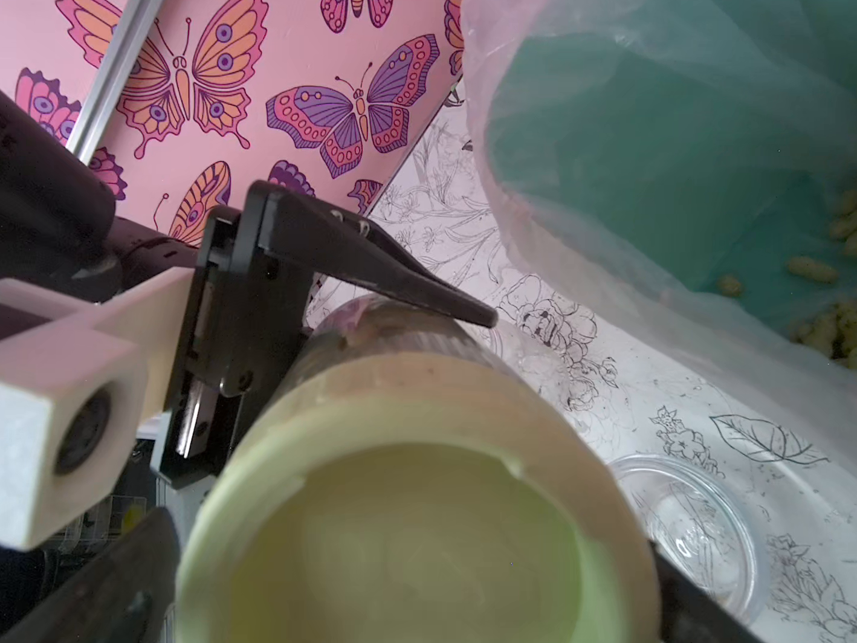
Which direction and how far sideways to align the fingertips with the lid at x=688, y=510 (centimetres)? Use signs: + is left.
-22.0
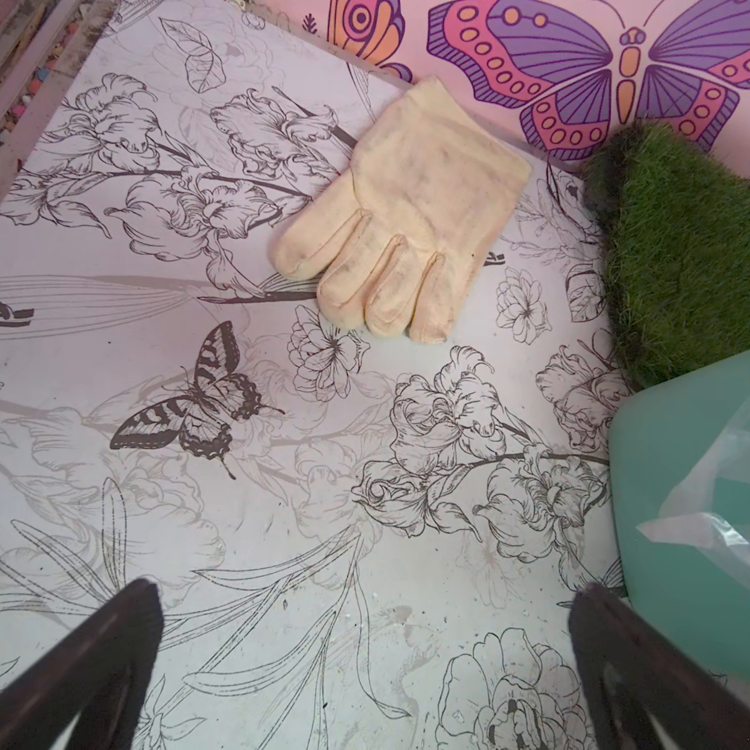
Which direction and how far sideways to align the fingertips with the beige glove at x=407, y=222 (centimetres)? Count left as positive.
-3.0
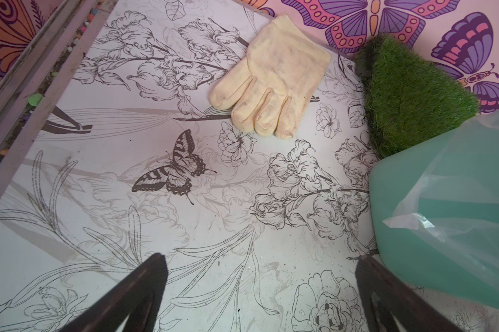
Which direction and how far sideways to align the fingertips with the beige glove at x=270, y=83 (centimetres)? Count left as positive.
-1.3
